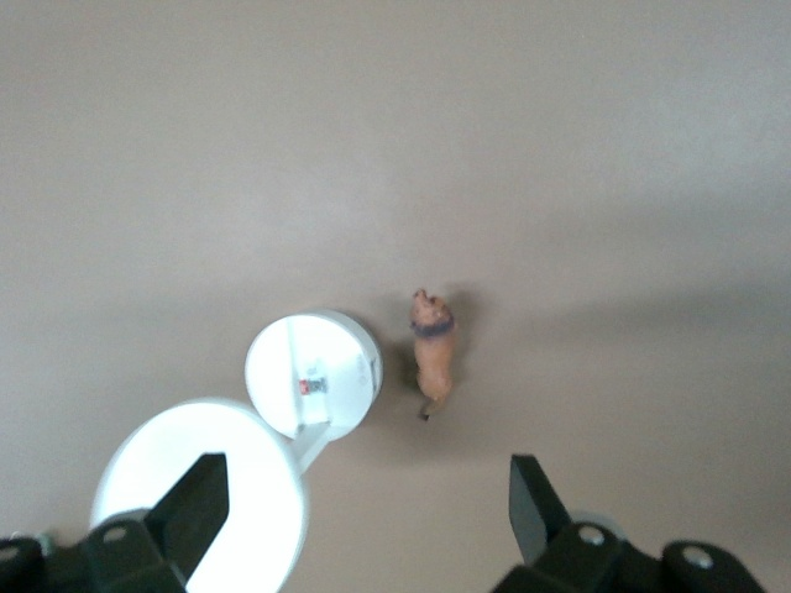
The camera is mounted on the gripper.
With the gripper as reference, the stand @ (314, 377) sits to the left.
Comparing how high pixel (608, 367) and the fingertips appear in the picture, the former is higher.
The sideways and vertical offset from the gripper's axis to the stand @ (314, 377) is 6.5 centimetres left and 2.8 centimetres down.
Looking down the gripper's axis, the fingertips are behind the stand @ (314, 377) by 25.9 centimetres.
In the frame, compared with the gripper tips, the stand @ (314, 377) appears higher.
